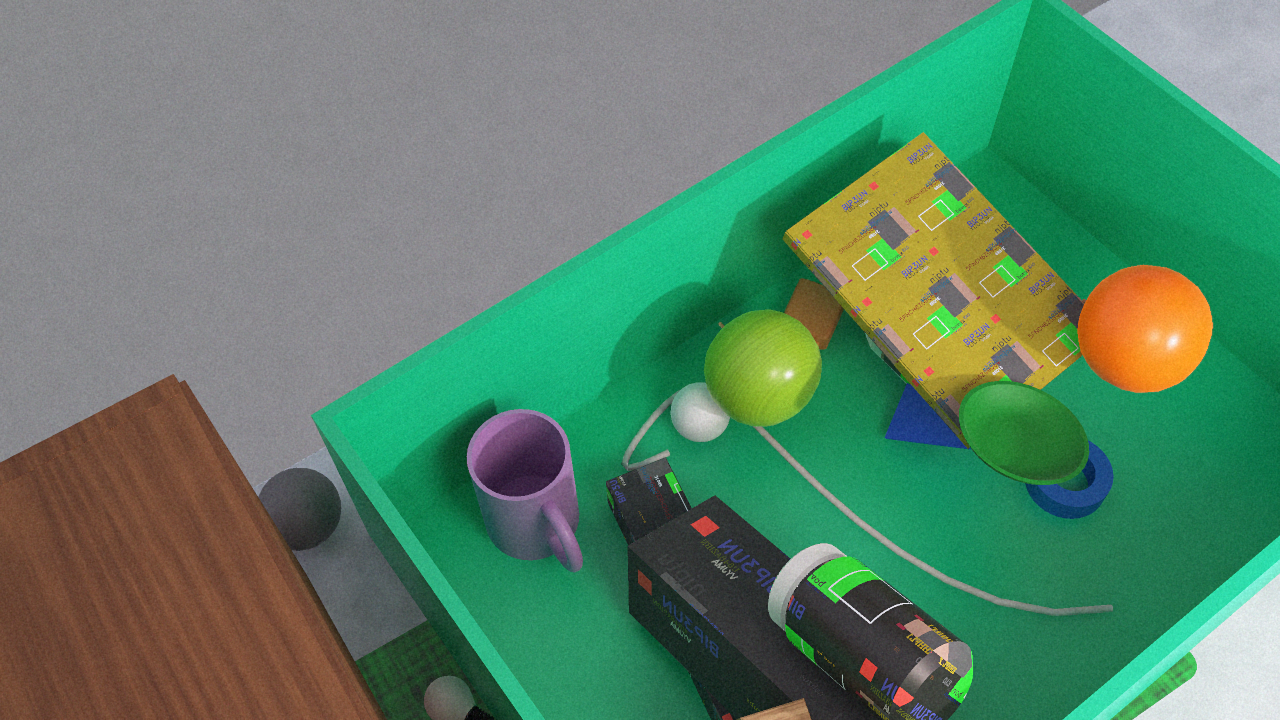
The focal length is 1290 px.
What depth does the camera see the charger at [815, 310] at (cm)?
97.2

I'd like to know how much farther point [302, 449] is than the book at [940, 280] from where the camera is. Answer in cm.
106.6

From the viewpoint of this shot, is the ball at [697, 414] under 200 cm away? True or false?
true

